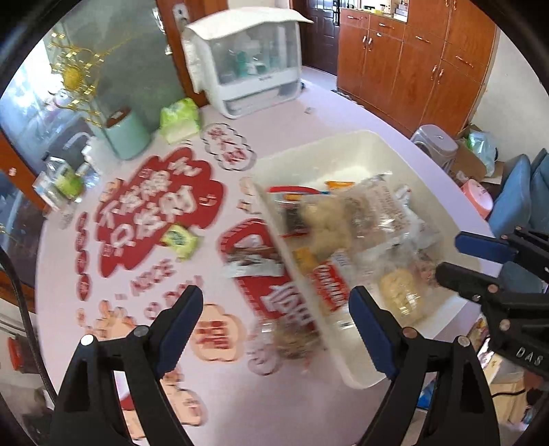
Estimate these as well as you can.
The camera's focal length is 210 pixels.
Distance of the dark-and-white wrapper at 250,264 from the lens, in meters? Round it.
approx. 0.29 m

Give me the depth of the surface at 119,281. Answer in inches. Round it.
approx. 12 in

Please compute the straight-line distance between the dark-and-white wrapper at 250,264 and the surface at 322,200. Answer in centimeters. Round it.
approx. 13 cm

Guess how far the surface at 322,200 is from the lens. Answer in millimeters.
approx. 283 mm

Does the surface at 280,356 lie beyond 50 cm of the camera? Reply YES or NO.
NO

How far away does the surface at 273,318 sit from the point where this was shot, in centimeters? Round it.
approx. 27 cm

